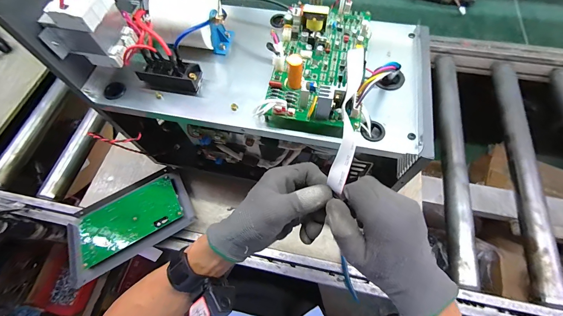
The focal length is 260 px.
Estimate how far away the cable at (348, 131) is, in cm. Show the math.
Edges: (360, 46), (336, 193)
True span ≈ 15.5 cm
Apparent span = √((360 − 336)² + (193 − 46)²) = 149 px
Distance = focal length × true span ÷ apparent span = 260 × 15.5 ÷ 149 = 27.0 cm
